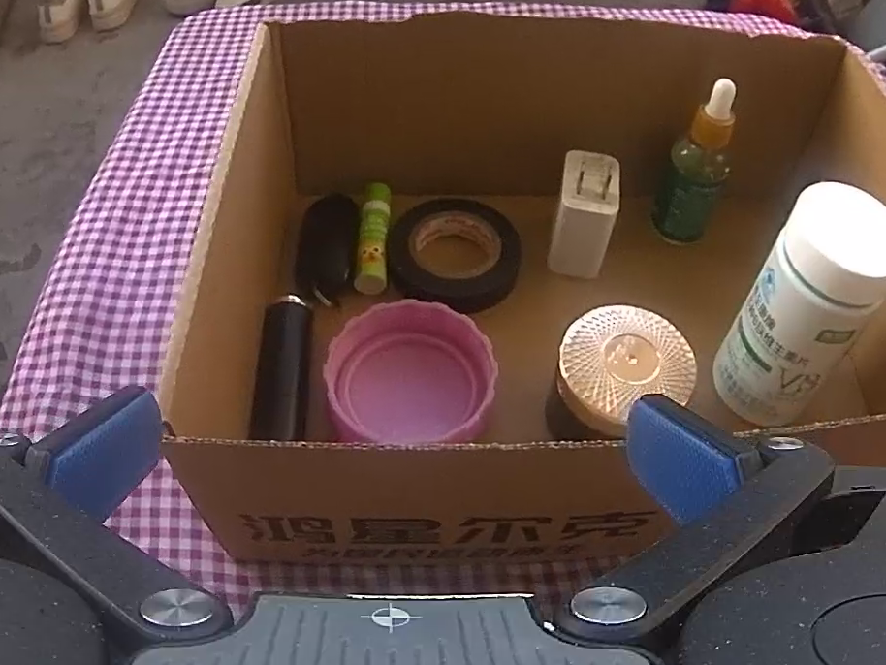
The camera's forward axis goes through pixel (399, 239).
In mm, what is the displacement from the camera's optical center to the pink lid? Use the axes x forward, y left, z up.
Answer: [310, -6, -61]
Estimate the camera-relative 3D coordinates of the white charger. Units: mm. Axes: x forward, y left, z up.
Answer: [325, -85, 5]
